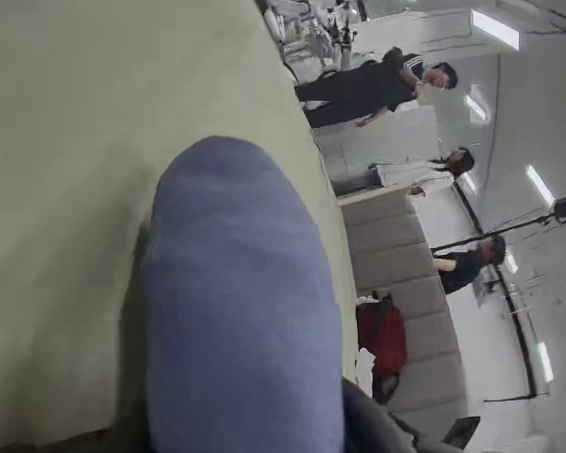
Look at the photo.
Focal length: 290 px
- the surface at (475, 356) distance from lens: 4.9 metres.
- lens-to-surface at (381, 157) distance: 3.3 metres.
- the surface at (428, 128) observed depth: 3.0 metres.
